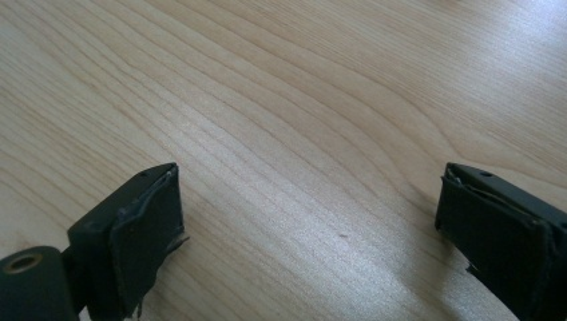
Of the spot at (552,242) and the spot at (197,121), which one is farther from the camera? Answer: I think the spot at (197,121).
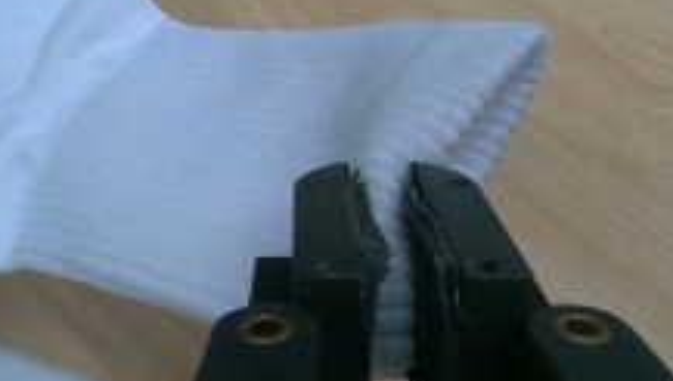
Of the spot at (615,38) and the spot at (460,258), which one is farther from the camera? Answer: I think the spot at (615,38).
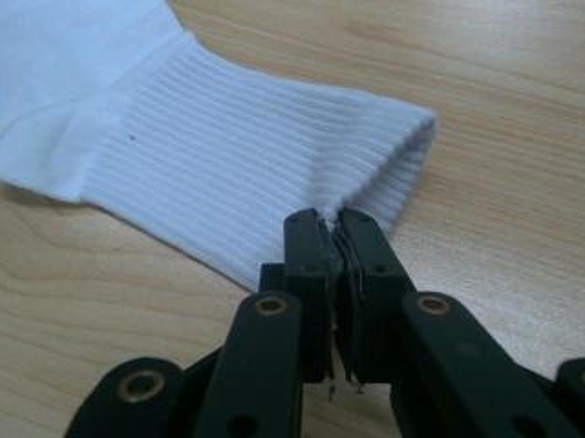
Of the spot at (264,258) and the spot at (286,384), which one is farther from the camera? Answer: I think the spot at (264,258).
